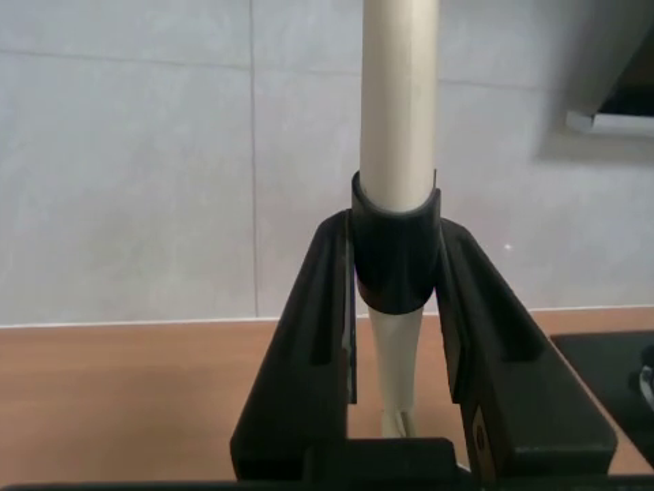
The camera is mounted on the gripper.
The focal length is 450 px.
Query: Compare the depth of pixel (90, 119) and pixel (119, 280); which is closer to the camera?
Result: pixel (90, 119)
Query: depth from camera for pixel (240, 190)
No need to be exact. Write numbers in words.
Result: sixty-three centimetres
Query: What depth does the camera see pixel (143, 157) at? No need to be exact. Write numbers in words.
Result: fifty-nine centimetres
Query: How far apart are pixel (240, 190) and pixel (119, 280) in real space, point to point? No need to be exact. Write numbers in words.
Result: twenty-three centimetres
